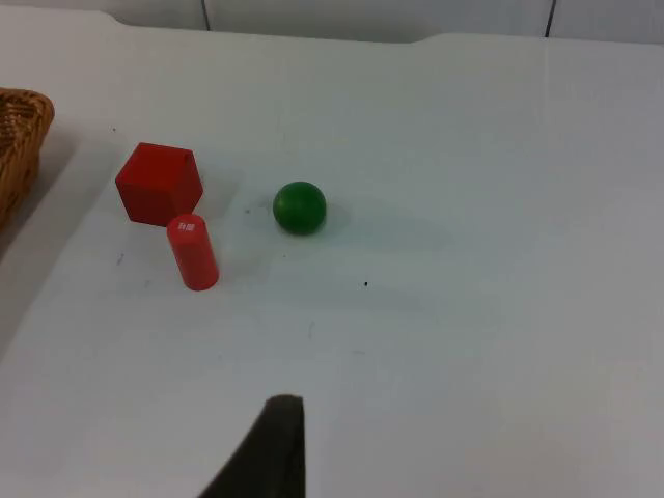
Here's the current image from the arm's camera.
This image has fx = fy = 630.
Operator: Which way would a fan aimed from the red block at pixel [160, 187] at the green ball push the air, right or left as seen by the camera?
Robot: right
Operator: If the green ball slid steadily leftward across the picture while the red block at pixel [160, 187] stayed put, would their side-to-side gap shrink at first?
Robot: yes
